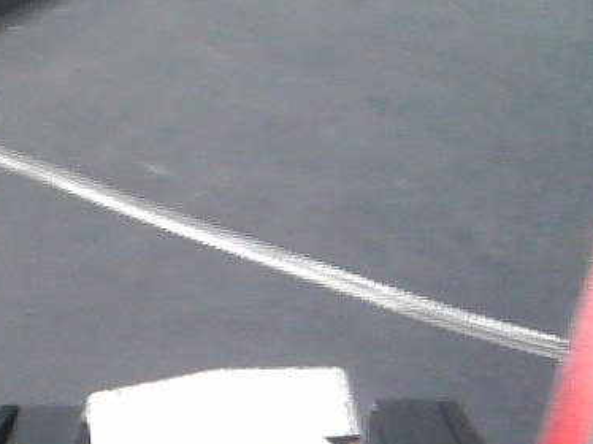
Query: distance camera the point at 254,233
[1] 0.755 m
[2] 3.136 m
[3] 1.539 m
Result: 1
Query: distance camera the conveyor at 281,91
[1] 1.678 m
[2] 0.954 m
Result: 2
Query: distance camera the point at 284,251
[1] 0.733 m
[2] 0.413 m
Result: 1
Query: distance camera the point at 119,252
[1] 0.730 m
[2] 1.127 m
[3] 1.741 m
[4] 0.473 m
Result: 1
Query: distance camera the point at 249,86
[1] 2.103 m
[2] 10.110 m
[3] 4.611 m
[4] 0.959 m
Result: 4
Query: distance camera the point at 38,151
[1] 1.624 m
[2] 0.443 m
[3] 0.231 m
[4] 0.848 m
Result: 4
